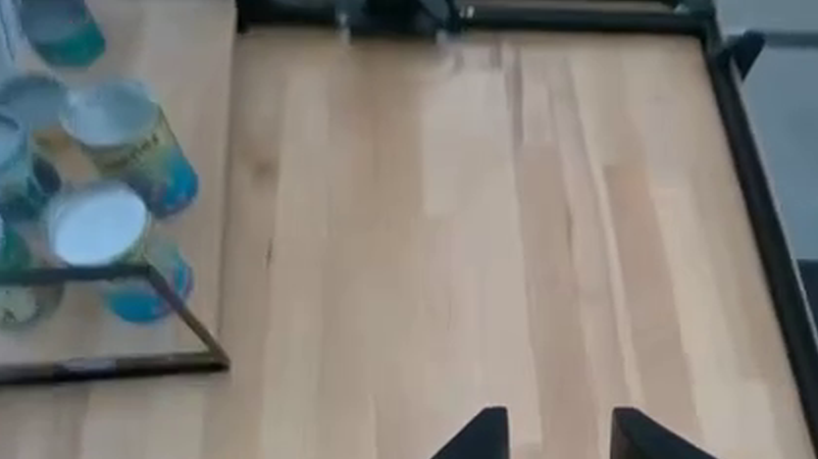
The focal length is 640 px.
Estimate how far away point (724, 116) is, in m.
0.713
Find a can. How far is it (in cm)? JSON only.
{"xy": [114, 122], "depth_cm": 47.1}
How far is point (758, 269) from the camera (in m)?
0.636
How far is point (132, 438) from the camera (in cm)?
51.6
